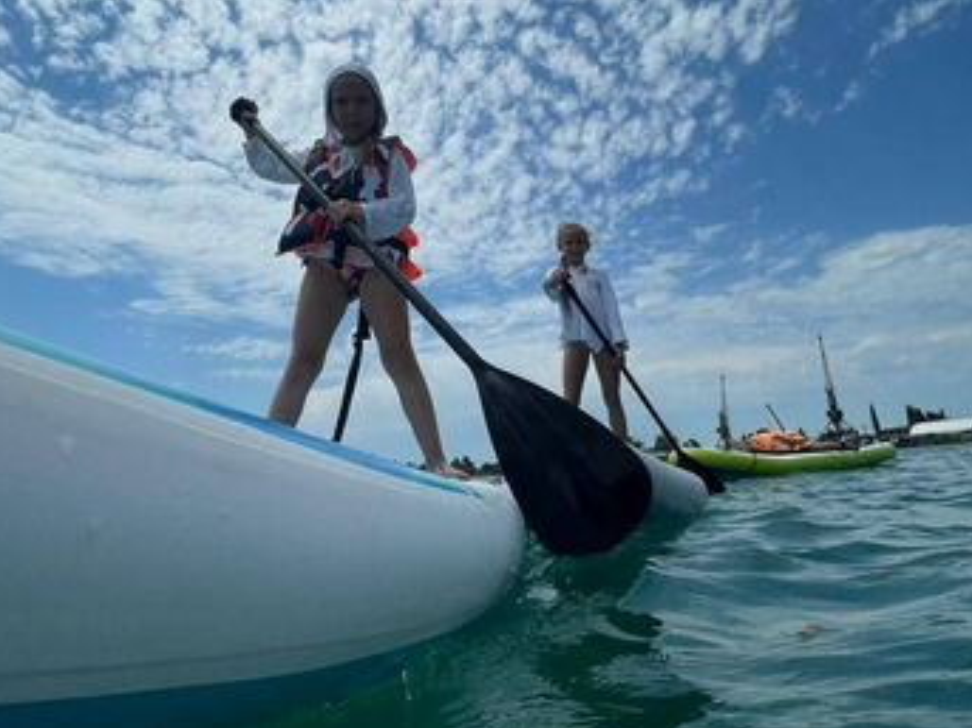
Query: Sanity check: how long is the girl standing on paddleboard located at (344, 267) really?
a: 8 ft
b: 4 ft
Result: b
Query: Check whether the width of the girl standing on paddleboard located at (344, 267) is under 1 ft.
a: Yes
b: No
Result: b
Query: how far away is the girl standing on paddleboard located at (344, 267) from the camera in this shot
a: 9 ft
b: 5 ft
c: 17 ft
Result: a
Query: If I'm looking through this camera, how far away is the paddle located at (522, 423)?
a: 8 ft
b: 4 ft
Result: a
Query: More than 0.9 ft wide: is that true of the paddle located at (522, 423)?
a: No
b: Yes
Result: a
